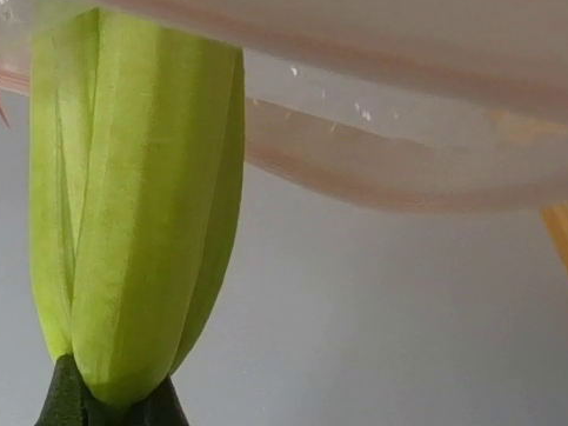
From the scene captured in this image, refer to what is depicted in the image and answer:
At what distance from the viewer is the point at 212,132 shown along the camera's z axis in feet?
0.363

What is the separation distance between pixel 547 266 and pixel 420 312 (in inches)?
5.04

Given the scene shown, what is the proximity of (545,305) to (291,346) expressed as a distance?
0.795ft

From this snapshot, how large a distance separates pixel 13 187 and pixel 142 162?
479 mm

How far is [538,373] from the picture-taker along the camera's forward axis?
744 mm

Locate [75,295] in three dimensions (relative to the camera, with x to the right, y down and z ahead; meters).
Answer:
(-0.031, 0.012, 0.111)

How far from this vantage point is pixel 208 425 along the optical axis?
0.631 m

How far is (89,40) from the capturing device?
4.49 inches

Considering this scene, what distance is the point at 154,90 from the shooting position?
0.106 m

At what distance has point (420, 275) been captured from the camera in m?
0.692

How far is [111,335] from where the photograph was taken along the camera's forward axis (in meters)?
0.109

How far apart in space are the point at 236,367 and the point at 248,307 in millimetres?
52

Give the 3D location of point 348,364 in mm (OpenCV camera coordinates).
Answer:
(52, 131, 674)

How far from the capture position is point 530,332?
738 mm

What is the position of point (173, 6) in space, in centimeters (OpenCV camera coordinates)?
(-1.5, -2.7, 10.3)

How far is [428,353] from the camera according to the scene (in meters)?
0.701
